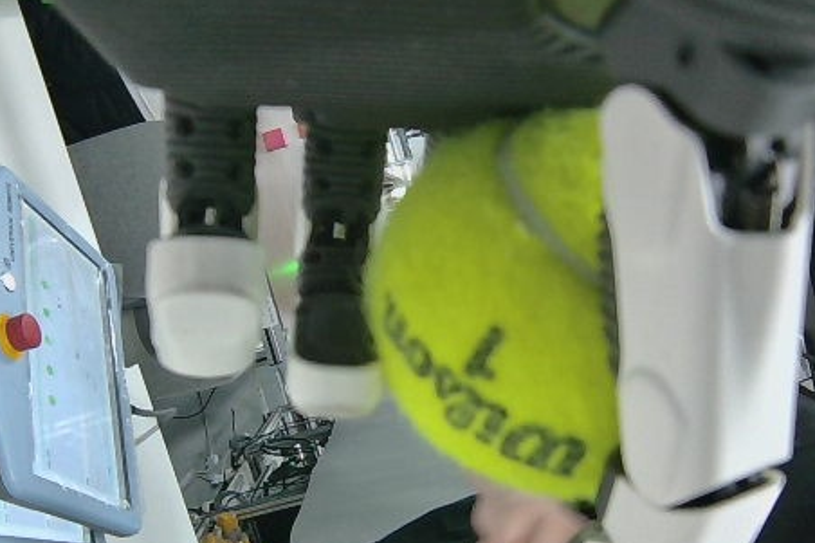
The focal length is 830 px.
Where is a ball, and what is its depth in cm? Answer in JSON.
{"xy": [487, 275], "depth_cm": 10.6}
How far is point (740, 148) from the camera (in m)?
0.076
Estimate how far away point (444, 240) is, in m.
0.108
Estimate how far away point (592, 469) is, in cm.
10.9
